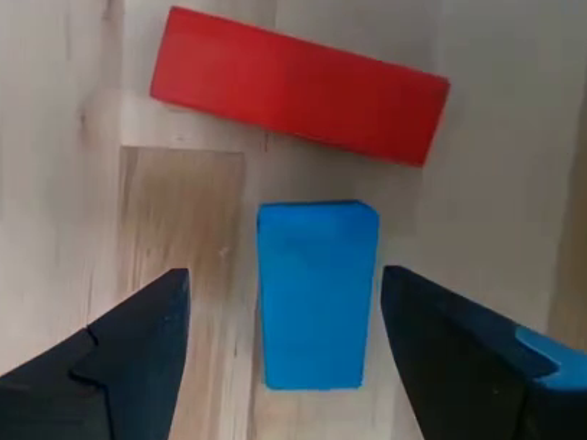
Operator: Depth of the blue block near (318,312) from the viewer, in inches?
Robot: 5.1 inches.
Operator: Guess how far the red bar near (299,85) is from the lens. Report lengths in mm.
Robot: 120 millimetres.
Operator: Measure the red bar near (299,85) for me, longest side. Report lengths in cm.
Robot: 7.4 centimetres.
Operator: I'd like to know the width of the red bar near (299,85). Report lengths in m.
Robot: 0.024 metres.
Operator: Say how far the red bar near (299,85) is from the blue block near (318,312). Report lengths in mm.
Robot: 61 millimetres.
